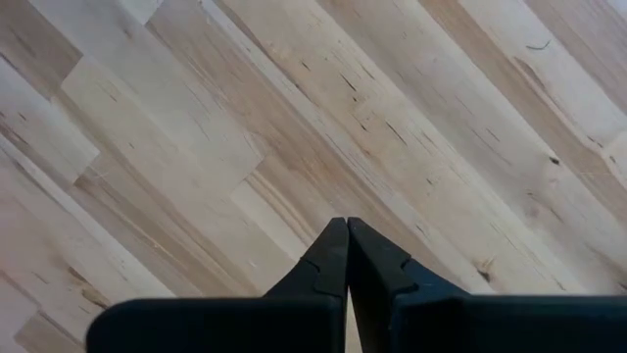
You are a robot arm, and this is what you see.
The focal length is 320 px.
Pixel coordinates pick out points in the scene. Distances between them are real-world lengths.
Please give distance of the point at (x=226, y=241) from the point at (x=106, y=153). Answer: 10.8 cm
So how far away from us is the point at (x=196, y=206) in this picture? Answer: 23.0 cm
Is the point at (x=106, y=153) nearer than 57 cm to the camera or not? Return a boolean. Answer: true
